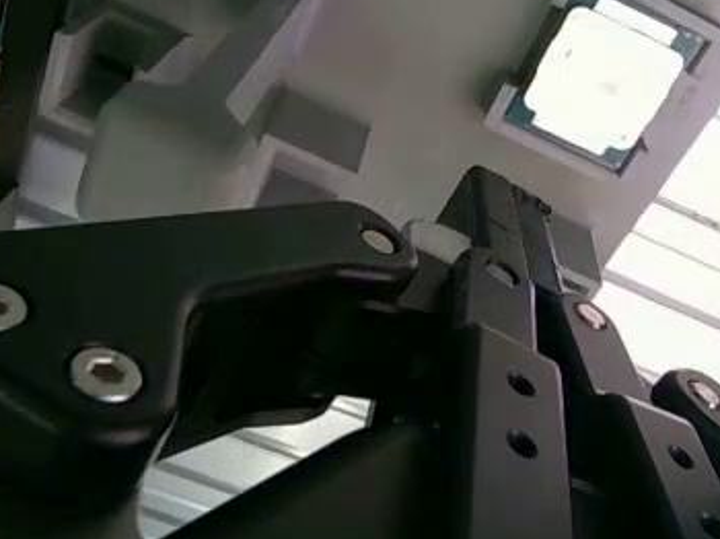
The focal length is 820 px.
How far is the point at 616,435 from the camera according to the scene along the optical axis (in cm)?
9.8

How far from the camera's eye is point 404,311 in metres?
0.116

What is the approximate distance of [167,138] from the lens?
6.18 inches

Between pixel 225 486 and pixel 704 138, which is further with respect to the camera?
pixel 225 486

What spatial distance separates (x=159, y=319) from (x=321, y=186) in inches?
9.09

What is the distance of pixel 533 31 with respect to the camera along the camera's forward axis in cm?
27.2

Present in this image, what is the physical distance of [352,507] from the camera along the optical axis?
0.078 metres

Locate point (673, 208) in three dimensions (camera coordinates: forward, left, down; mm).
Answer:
(307, -122, -24)

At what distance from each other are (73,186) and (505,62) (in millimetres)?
178

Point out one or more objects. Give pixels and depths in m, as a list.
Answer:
- chip (605, 87): 0.264 m

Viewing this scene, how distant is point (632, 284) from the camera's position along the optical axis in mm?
329

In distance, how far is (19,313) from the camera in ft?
0.254

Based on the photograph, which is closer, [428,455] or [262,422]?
[428,455]

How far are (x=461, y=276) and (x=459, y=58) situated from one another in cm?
17.5

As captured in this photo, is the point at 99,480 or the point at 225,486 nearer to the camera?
the point at 99,480

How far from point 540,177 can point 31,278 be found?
0.796ft

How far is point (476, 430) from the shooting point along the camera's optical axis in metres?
0.083

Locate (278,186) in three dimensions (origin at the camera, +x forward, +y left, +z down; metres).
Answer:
(0.302, 0.029, -0.030)
